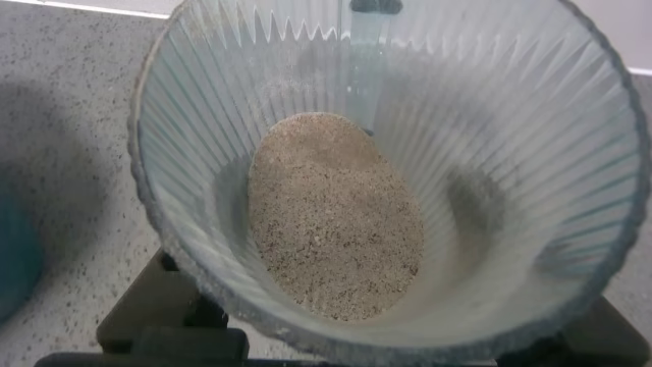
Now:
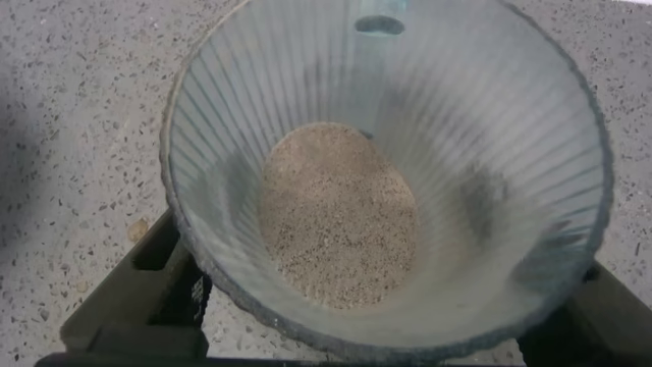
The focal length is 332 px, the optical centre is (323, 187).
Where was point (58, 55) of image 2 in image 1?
[120, 112]
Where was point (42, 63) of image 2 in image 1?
[109, 119]
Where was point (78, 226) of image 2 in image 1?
[136, 232]
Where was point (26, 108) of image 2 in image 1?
[99, 151]
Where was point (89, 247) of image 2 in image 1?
[144, 246]
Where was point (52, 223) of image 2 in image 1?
[118, 230]
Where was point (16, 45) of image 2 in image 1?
[92, 106]
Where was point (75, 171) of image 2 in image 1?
[134, 194]
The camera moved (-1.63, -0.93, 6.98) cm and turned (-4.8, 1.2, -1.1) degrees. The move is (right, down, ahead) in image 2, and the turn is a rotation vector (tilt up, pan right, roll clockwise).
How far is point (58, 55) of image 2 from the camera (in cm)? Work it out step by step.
Same point in image 1: (120, 112)
Lens distortion: small
Corrected for the turn = (120, 112) rotated by (4.8, -1.2, 1.1) degrees = (107, 77)
Shift in x = 107 − 58 = 49 px
Pixels from centre = 107 − 323 = -216 px
Depth = (focal length × move right − pixels from centre × move ahead) / shift = (332 × (-1.63) − (-216) × 6.98) / 49 = (-541.16 − (-1507.68)) / 49 = 966.52 / 49 = 19.7 cm
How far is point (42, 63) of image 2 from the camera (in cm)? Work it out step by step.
Same point in image 1: (109, 119)
Lens distortion: small
Corrected for the turn = (109, 119) rotated by (4.8, -1.2, 1.1) degrees = (96, 84)
Shift in x = 96 − 42 = 54 px
Pixels from centre = 96 − 323 = -227 px
Depth = (focal length × move right − pixels from centre × move ahead) / shift = (332 × (-1.63) − (-227) × 6.98) / 54 = (-541.16 − (-1584.46)) / 54 = 1043.3 / 54 = 19.3 cm
